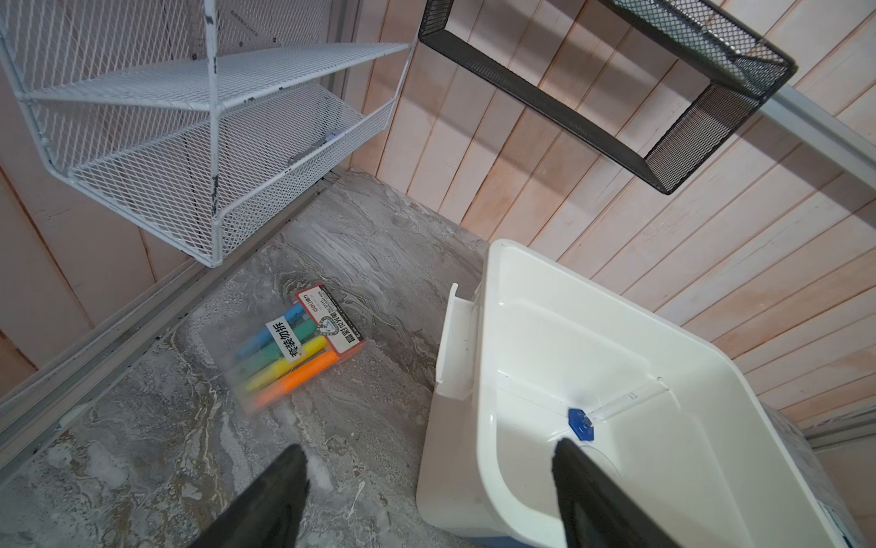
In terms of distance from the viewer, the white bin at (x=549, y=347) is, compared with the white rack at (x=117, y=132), farther.
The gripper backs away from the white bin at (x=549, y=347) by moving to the left.
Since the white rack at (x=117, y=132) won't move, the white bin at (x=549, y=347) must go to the left in the image to meet it.
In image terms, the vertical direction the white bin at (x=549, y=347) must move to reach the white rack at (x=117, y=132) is up.
